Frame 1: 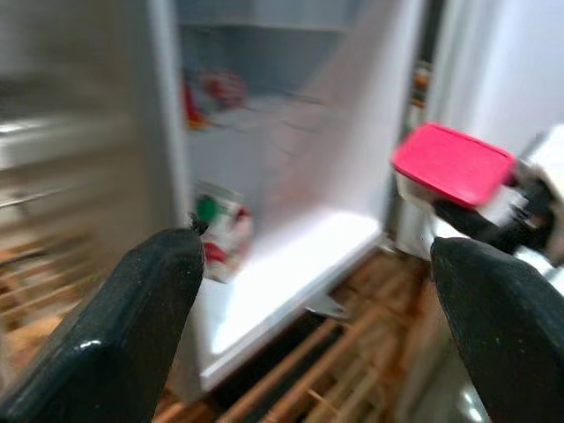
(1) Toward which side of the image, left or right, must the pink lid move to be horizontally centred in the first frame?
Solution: left
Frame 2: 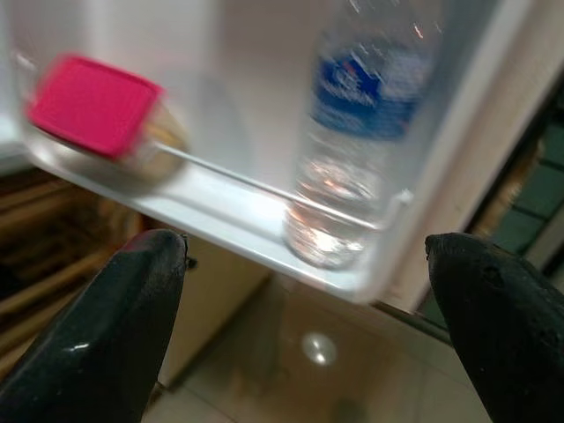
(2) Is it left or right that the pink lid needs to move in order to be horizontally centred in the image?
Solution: right
